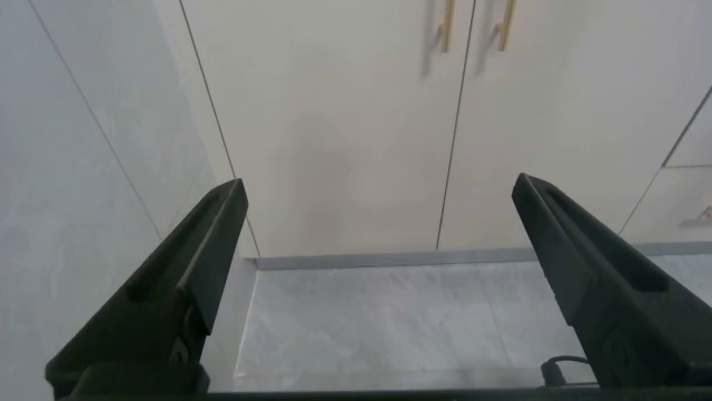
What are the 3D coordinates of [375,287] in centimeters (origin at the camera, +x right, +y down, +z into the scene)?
(4.9, 18.8, 81.2)

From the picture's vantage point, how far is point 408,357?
71.3 centimetres

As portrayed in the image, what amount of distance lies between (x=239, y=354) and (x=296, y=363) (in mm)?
113

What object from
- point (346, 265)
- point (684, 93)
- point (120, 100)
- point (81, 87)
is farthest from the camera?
point (346, 265)

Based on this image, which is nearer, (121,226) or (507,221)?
(121,226)

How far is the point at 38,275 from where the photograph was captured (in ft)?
0.917

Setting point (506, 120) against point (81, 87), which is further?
point (506, 120)

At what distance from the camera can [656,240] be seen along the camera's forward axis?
782 mm

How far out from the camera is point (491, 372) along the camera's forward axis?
2.261 ft

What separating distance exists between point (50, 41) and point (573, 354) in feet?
2.977

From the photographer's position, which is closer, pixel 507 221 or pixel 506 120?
pixel 506 120

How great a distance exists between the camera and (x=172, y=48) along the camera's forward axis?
19.19 inches

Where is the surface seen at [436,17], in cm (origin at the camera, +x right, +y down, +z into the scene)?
(10.9, -24.5, 47.4)

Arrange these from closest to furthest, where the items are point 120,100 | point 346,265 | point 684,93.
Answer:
point 120,100 < point 684,93 < point 346,265

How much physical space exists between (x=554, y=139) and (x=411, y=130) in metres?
0.245

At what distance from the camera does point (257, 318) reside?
766mm

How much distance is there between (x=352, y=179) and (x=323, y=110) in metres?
0.138

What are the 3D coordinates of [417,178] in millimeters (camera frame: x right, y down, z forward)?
(113, -45, 642)

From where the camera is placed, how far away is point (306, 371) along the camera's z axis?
69.5 cm

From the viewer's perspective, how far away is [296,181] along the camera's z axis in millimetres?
637

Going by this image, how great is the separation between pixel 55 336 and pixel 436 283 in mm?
681

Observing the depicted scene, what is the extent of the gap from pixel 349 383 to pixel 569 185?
1.819ft

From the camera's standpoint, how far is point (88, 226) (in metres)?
0.330
